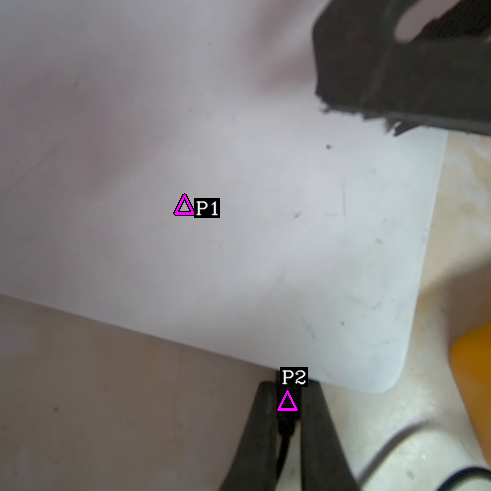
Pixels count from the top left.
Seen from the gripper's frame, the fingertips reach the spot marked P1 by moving 3.3 centimetres to the left, 5.5 centimetres up and 2.3 centimetres forward.
